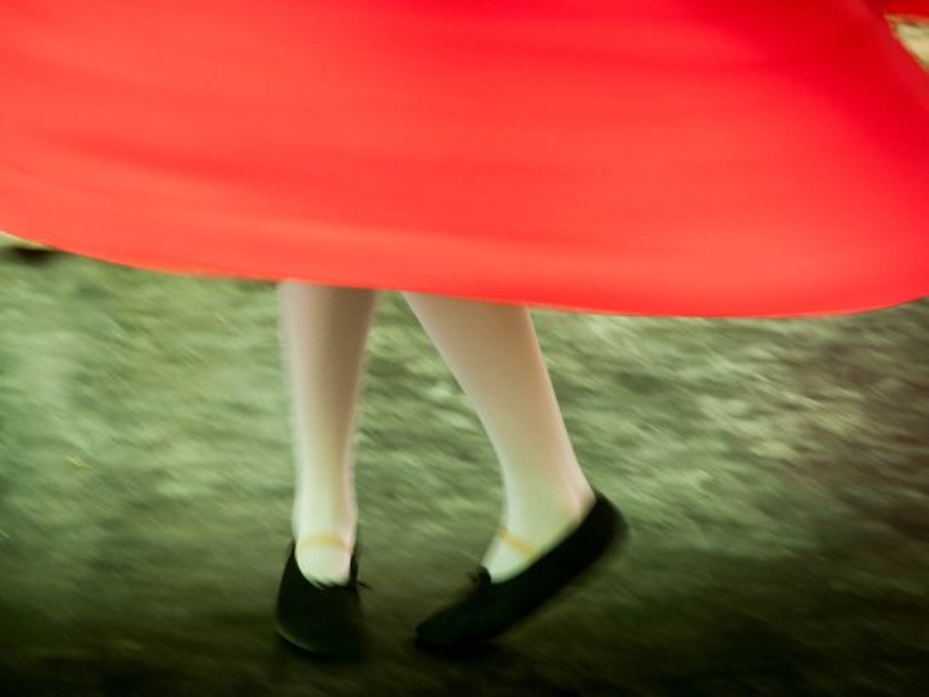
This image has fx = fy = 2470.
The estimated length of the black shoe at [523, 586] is 23cm.
